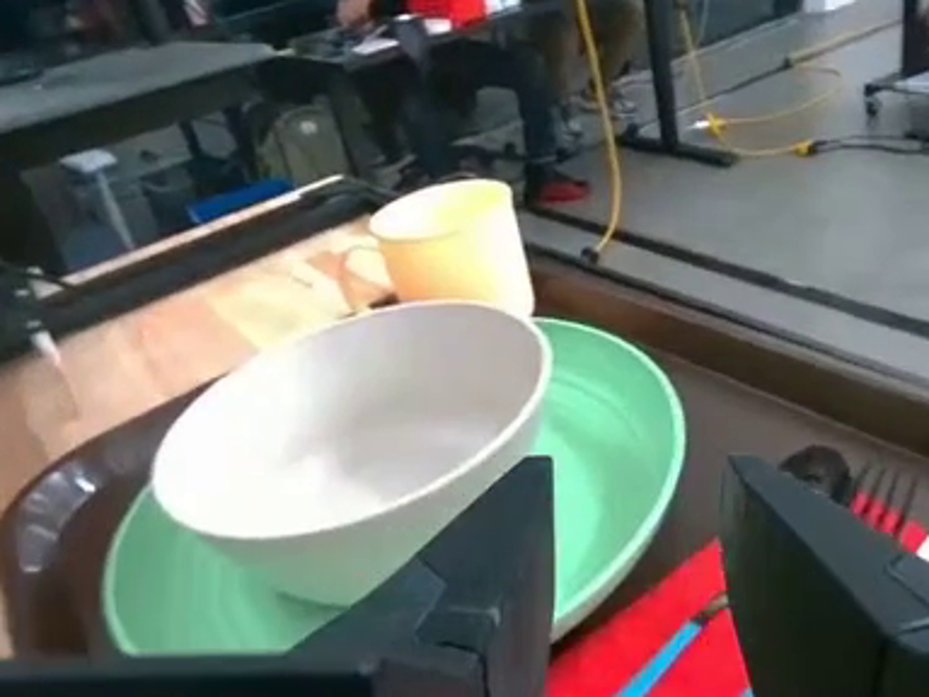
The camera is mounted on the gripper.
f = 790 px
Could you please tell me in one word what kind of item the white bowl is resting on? Plate
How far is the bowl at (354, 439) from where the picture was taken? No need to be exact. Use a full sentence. The bowl at (354, 439) is at a depth of 427 mm.
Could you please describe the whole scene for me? A brown tray holds a white bowl on a green dish, with a red napkin and cutlery to the right and a pale yellow cup behind. Two dark gripper fingers reach in from the bottom of the view. In the background are dark tables, people sitting, and yellow cables around a grey floor.
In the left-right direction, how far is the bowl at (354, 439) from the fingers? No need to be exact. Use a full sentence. The horizontal offset in the image from the tool tip to the bowl at (354, 439) is 122 mm left.
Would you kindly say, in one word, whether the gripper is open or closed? Open
